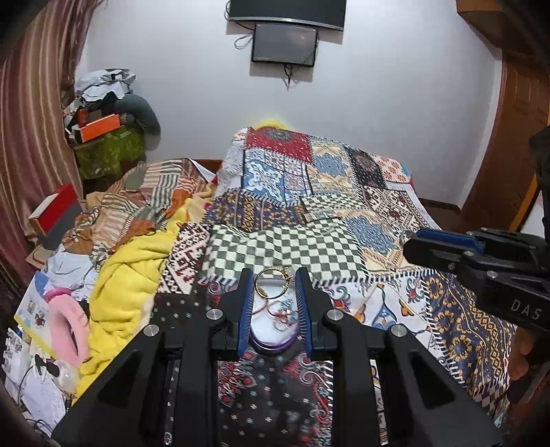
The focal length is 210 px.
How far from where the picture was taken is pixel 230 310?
8.3 cm

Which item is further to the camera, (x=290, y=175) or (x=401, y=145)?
(x=401, y=145)

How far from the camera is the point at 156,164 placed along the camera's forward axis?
89.7 centimetres

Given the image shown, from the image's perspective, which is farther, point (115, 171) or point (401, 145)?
point (401, 145)

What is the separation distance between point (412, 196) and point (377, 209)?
224 mm

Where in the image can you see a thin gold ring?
(273, 282)

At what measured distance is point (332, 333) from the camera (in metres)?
0.07

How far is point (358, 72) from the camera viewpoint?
3.599 ft

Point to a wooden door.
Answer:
(516, 144)

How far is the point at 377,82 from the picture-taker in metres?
1.12

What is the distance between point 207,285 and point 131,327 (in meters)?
0.17

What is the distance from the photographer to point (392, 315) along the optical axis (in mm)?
262

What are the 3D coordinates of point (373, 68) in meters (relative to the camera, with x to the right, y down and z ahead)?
(0.671, -1.061, 1.060)

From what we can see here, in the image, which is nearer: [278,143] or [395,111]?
[278,143]

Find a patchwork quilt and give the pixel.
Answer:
[327,213]

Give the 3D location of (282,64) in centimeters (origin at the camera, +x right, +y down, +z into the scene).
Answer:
(4.3, -102.1, 109.6)

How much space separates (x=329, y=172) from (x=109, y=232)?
0.77m

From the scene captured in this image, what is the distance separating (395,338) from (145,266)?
1.328ft

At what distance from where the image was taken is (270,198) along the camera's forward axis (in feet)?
1.81

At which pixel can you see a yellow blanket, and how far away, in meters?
[127, 275], 0.308 meters

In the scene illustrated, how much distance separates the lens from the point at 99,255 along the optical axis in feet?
1.47

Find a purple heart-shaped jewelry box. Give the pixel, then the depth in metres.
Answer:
[273,338], 0.211 metres
